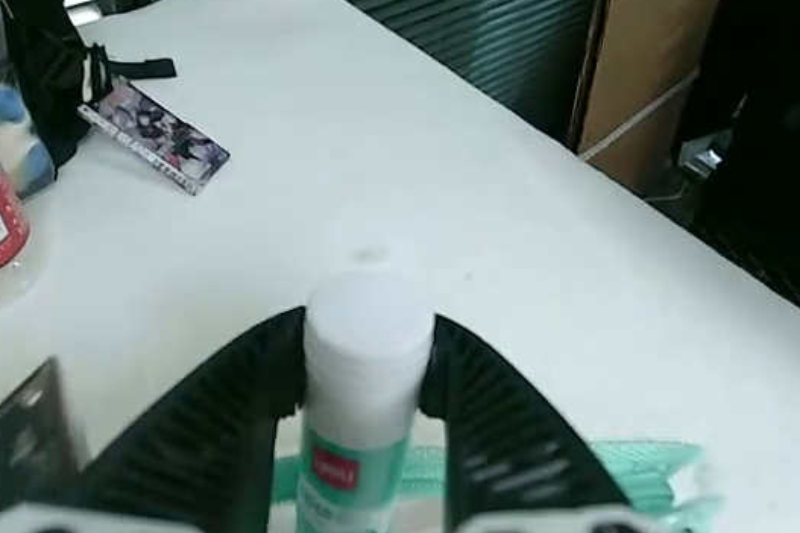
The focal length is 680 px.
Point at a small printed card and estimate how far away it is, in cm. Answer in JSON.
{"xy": [181, 152], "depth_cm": 51.1}
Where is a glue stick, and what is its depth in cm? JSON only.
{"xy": [368, 319], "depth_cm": 12.4}
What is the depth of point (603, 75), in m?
1.193
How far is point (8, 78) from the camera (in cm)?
42.7
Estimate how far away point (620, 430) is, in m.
0.398
